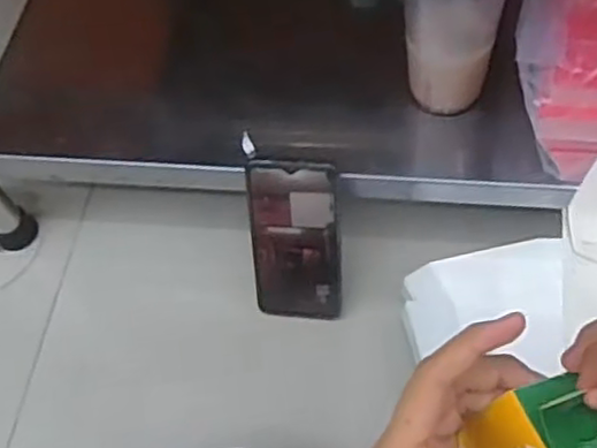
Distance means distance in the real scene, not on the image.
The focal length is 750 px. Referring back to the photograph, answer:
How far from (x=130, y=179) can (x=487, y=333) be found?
0.45m

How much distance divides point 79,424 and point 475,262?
378mm

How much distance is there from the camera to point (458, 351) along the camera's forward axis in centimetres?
27.4

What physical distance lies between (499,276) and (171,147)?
1.034 feet

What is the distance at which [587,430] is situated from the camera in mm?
284

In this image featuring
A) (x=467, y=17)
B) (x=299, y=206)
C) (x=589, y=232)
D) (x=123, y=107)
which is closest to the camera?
(x=589, y=232)

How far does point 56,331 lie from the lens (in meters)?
0.71

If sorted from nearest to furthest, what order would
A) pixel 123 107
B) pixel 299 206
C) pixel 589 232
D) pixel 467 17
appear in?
pixel 589 232 < pixel 467 17 < pixel 299 206 < pixel 123 107

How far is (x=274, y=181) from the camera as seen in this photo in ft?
2.02

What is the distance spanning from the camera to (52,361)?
69.3 centimetres

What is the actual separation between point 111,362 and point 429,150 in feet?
1.15

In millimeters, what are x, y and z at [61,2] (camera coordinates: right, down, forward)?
(-235, -220, 762)

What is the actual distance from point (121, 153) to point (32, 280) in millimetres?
204

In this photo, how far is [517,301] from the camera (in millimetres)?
661

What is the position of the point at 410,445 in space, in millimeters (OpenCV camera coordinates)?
(40, 79, 269)

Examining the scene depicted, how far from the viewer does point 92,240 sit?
744mm

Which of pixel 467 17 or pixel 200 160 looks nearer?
pixel 467 17

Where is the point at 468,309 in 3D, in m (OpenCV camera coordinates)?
(0.151, 0.075, 0.663)

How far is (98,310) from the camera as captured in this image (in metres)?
0.72

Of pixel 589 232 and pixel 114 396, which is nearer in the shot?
pixel 589 232

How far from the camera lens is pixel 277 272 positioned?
65.4cm

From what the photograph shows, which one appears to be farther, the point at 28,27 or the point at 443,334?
the point at 28,27

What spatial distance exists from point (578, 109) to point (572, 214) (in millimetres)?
128
